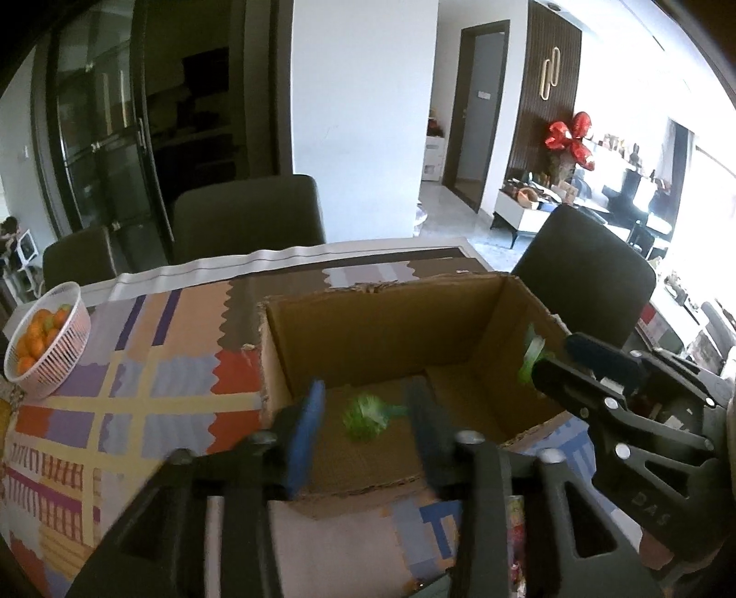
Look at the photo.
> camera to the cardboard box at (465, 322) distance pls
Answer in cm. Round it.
28 centimetres
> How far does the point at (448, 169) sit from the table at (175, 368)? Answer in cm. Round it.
353 centimetres
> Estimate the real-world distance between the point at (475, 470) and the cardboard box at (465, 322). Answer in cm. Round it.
23 centimetres
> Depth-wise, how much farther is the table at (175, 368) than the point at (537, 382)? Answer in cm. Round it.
20 centimetres
